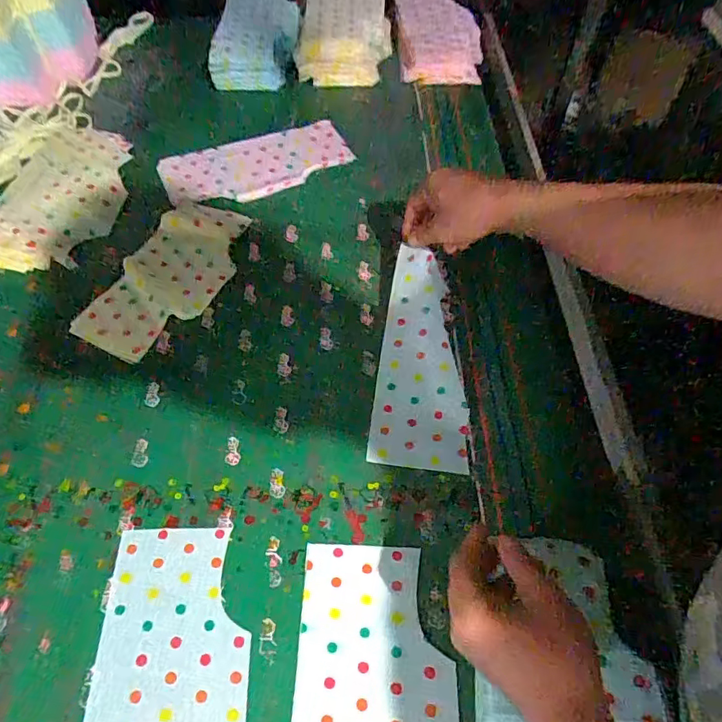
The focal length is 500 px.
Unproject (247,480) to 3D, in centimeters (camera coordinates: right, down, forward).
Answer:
(-12.1, 12.7, 51.2)

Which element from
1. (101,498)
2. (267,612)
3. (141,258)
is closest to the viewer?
(267,612)

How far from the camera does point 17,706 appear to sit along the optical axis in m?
0.386

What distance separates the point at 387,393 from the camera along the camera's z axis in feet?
1.897

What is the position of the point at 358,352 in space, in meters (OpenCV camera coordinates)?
(-0.004, -0.007, 0.608)

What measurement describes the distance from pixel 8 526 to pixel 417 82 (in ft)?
3.188

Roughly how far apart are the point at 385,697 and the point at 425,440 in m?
0.252

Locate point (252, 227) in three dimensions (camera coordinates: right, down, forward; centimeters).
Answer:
(-16.1, -19.2, 75.7)

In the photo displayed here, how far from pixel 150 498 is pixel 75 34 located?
984mm

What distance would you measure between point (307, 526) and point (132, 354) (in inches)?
12.43

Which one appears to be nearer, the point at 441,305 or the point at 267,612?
the point at 267,612

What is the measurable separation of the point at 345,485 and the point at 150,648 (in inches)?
9.21

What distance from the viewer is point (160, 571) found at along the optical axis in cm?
45.3

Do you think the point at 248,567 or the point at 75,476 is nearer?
the point at 248,567

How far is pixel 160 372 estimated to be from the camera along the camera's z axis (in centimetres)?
59.9

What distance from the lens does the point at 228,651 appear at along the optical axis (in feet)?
1.352

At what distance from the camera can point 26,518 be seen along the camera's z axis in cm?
48.5

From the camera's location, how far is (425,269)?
0.640 metres

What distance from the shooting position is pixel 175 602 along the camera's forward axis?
437 mm

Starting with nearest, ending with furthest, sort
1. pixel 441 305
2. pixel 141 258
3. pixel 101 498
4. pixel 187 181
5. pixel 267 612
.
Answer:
pixel 267 612
pixel 101 498
pixel 441 305
pixel 141 258
pixel 187 181

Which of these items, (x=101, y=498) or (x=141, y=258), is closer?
(x=101, y=498)

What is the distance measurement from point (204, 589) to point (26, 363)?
0.380 metres

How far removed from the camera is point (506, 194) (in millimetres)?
542
